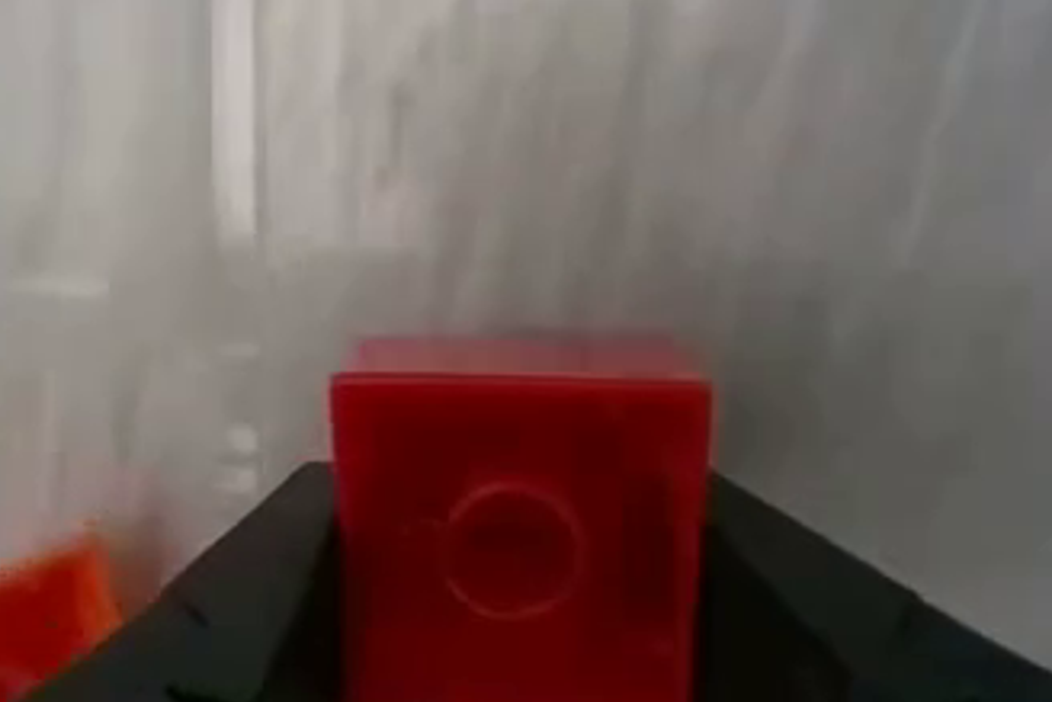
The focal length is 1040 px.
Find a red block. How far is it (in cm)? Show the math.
Position in the image: (517, 527)
Opposite edges: (342, 532), (701, 538)
Size in pixels = √((701 - 342)² + (538 - 532)²) = 359 px
True size ≈ 3.0 cm
Distance = focal length · true size / size in pixels = 1040 · 3.0 / 359 = 8.7 cm
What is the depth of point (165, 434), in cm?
11.9
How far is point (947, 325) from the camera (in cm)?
10.5
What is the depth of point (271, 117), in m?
0.110
